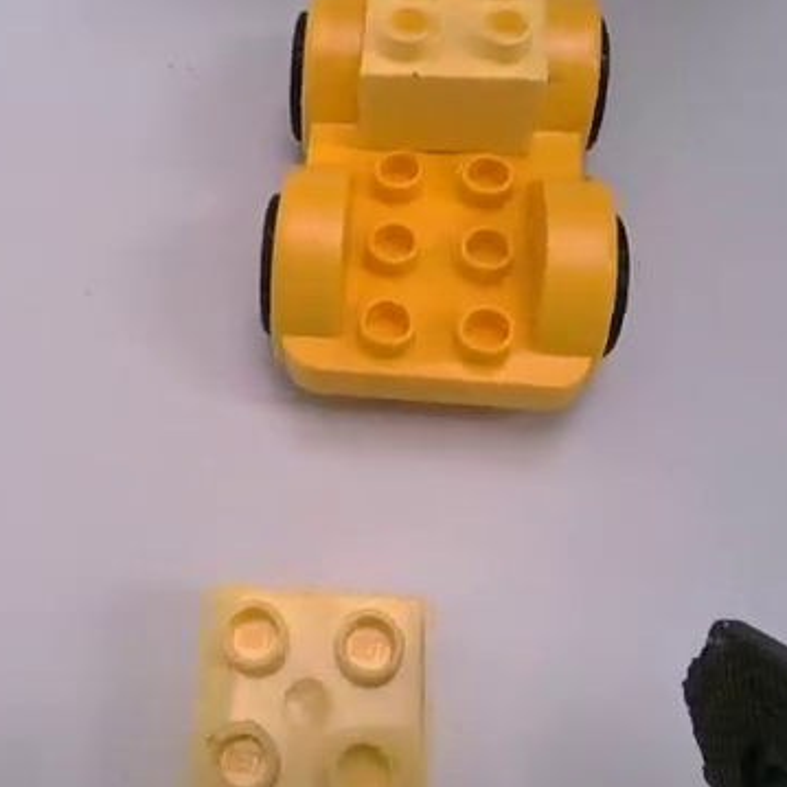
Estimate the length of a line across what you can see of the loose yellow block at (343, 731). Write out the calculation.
Real size: about 3.1 cm
Edge pixels: (198, 731), (424, 731)
Apparent size = 424 - 198 = 226 px
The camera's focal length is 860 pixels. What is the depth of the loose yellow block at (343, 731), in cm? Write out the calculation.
Depth = focal length * real size / apparent size = 860 * 3.1 / 226 = 11.8 cm
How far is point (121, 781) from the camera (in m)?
0.134
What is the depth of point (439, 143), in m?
0.158
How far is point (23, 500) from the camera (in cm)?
15.7
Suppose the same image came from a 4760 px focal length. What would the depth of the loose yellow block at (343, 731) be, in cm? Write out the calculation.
Depth = focal length * real size / apparent size = 4760 * 3.1 / 226 = 65.3 cm
